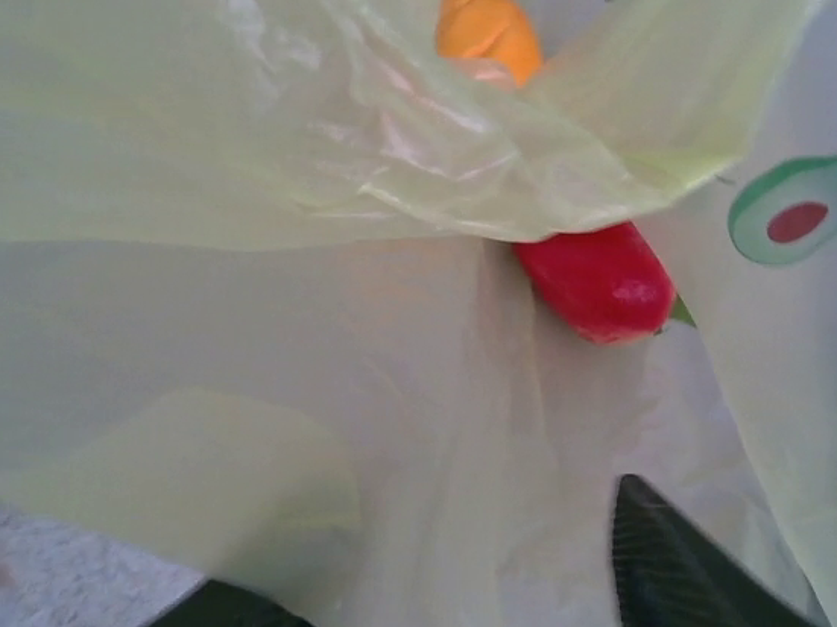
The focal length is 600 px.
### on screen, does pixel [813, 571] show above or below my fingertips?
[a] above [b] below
b

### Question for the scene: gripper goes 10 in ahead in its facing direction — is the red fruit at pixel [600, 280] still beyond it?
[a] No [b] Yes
a

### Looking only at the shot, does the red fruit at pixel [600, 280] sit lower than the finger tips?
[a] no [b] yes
a

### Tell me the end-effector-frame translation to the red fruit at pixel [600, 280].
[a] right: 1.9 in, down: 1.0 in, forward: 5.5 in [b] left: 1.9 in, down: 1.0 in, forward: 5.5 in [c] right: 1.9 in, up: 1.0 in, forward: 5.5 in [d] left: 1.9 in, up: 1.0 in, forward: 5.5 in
a

